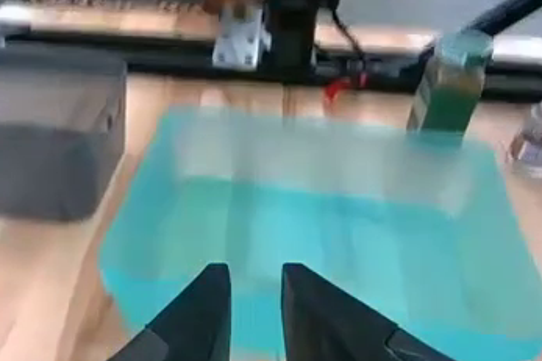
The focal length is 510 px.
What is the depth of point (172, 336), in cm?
7.2
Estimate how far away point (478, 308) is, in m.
0.35
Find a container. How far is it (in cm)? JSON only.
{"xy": [370, 203], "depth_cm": 43.0}
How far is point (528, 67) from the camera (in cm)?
58.5
